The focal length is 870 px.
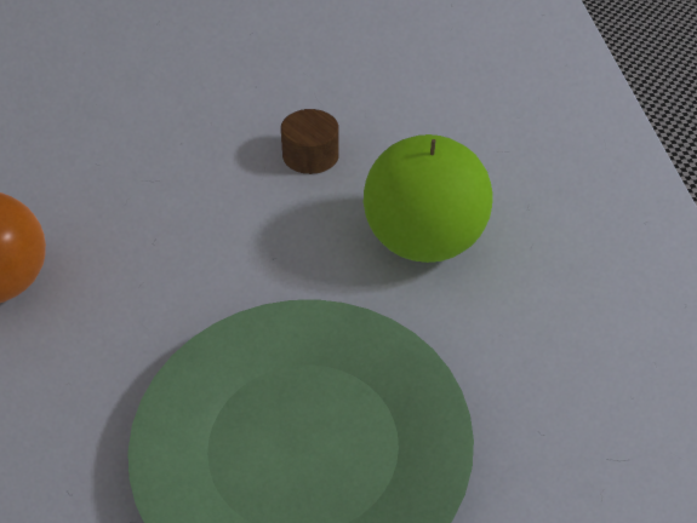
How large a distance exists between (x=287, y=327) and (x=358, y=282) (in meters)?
0.060

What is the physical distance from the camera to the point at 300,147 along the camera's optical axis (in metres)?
0.579

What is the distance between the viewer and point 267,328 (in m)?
0.496

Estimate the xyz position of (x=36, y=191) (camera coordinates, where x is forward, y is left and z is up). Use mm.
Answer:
(585, 205, 46)

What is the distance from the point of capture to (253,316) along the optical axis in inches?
19.63

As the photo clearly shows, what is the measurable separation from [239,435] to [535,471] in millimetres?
155

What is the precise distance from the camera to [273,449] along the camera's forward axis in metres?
0.455

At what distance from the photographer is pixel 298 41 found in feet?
2.295

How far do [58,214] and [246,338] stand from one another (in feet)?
0.553

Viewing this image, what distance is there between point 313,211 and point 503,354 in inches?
6.30

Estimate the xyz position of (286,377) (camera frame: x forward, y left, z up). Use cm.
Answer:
(48.4, 3.4, -6.4)

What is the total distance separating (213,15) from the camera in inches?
28.47

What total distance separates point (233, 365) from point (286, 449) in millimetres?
58

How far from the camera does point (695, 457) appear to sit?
456 millimetres

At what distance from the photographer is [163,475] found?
1.432 feet

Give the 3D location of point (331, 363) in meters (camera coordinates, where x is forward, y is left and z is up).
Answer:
(0.489, 0.009, -0.057)

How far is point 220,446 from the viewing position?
45.6 cm
